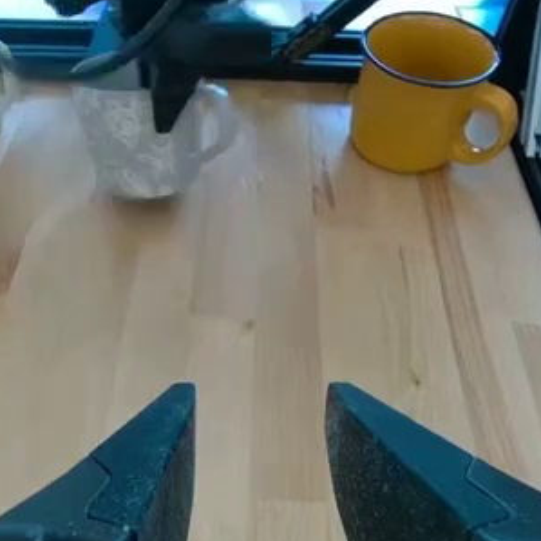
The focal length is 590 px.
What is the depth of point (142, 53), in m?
0.366
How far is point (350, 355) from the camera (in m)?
0.416
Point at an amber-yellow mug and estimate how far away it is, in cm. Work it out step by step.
Pixel: (429, 105)
Endpoints: (353, 93), (507, 93)
Apparent size = 507 - 353 = 154 px
Actual size ≈ 12.3 cm
Distance = focal length * actual size / apparent size = 590 * 12.3 / 154 = 47.1 cm
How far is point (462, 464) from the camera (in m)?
0.072
